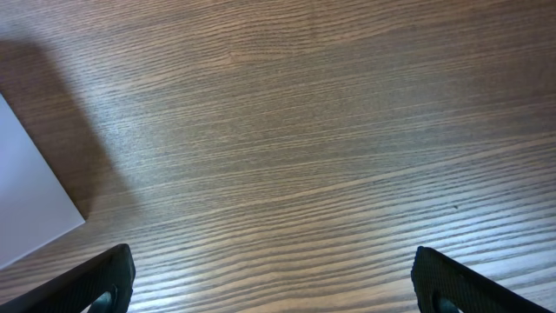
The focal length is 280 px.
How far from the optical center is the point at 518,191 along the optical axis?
0.843 ft

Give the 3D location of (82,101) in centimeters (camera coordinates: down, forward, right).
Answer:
(-4.8, 24.7, -17.0)

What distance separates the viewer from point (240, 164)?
254 mm

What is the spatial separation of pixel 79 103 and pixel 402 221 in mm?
310

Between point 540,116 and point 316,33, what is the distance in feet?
0.698

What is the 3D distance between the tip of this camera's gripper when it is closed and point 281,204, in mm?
164

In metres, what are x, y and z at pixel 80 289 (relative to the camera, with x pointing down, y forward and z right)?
(0.033, 0.069, -0.048)

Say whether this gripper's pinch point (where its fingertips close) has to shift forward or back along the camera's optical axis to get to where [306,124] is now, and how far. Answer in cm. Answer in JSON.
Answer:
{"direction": "forward", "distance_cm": 15.5}

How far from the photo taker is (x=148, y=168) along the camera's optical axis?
0.834ft

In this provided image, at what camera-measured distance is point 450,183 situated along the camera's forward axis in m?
0.256

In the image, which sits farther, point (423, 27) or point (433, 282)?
point (423, 27)

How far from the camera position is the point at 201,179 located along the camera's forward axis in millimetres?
256

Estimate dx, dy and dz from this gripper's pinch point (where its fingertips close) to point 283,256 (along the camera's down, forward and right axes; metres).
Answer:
(0.060, 0.170, 0.008)

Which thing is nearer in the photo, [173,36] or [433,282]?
[433,282]

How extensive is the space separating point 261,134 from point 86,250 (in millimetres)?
200

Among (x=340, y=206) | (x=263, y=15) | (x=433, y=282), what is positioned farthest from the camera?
(x=340, y=206)

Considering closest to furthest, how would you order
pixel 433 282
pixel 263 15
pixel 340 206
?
1. pixel 433 282
2. pixel 263 15
3. pixel 340 206

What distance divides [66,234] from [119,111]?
12.8cm

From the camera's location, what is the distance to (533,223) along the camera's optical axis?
261mm

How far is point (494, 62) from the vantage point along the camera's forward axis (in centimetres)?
24.3

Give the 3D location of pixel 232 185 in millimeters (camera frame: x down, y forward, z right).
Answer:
(27, 256, -39)

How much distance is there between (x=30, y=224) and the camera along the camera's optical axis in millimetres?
258

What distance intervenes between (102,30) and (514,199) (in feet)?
1.308

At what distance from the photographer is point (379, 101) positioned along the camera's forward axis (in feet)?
0.810

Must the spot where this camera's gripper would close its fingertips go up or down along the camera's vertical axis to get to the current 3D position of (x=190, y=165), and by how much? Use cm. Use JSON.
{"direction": "up", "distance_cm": 2.6}

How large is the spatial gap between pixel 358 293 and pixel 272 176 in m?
0.141
